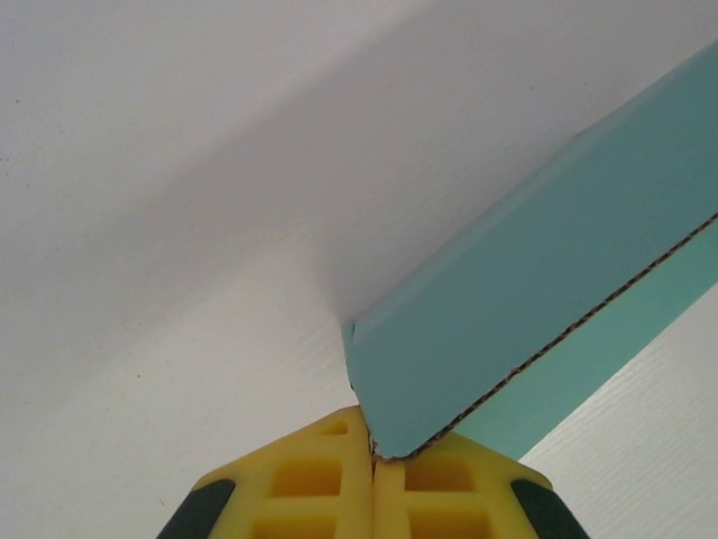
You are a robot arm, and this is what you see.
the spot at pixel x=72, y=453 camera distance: 7.8 inches.
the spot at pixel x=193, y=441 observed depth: 8.0 inches.
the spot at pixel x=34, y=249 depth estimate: 7.8 inches.
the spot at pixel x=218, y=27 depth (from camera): 8.0 inches.
